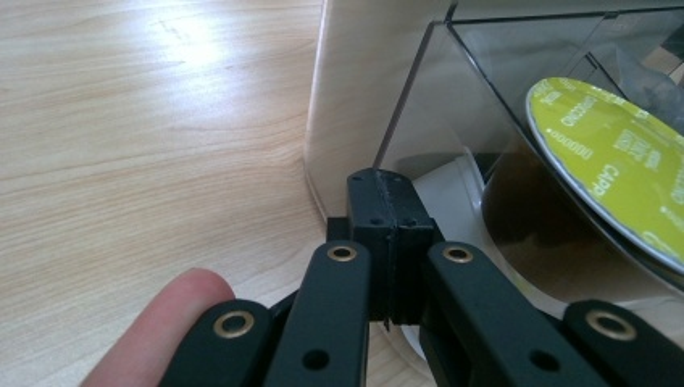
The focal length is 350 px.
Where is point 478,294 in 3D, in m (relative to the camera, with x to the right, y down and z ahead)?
(0.024, 0.018, 0.061)

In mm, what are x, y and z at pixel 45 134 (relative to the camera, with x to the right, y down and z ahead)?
(-151, -30, 177)

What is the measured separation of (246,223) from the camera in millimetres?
172

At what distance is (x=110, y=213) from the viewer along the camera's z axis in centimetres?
16.0

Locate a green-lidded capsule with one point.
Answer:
(617, 173)

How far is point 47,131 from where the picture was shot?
17.9 centimetres

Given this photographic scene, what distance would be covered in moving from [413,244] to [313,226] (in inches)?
4.04

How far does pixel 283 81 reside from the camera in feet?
0.790

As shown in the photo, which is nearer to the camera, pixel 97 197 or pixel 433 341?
pixel 433 341

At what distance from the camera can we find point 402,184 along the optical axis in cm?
10.1

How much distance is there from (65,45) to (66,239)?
0.141 meters

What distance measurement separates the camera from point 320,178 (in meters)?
0.178

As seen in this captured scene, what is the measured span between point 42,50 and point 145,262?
6.35 inches

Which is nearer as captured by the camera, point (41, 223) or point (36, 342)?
point (36, 342)

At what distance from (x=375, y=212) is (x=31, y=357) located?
0.135 m

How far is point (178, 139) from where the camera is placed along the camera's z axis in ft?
0.634

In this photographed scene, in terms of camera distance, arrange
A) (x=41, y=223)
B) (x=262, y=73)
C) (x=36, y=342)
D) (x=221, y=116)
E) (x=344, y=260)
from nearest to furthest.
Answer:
(x=344, y=260), (x=36, y=342), (x=41, y=223), (x=221, y=116), (x=262, y=73)

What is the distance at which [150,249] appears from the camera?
15.5cm
